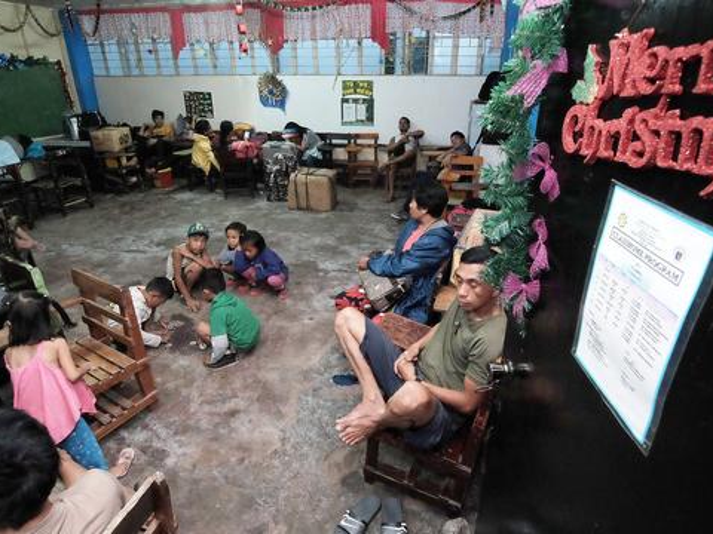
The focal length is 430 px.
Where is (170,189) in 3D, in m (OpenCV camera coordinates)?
(-3.71, -1.56, 8.72)

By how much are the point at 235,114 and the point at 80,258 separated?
5164mm

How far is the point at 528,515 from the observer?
138 cm

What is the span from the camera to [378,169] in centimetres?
851

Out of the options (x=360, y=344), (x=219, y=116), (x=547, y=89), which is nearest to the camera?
(x=547, y=89)

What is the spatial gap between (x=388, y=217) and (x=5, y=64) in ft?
26.2

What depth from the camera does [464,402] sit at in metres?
2.09

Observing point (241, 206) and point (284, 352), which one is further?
point (241, 206)

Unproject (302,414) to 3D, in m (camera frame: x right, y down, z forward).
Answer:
(-0.37, 1.01, 2.95)

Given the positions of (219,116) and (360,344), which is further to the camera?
(219,116)

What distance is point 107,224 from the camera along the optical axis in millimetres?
6785

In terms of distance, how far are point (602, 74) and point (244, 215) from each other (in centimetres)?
664

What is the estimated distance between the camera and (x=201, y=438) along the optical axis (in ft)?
9.14

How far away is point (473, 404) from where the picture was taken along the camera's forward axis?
6.86ft

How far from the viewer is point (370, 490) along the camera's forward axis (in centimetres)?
238

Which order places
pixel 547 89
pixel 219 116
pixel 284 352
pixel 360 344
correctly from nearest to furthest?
pixel 547 89 → pixel 360 344 → pixel 284 352 → pixel 219 116

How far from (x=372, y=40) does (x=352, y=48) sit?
50cm

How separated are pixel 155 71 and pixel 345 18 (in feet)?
15.7

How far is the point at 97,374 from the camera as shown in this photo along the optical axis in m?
2.81

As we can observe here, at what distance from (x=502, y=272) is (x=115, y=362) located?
8.58ft

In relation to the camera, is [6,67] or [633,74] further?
[6,67]

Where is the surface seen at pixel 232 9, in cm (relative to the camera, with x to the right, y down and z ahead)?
(-235, -489, 826)

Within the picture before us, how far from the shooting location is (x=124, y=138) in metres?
8.27
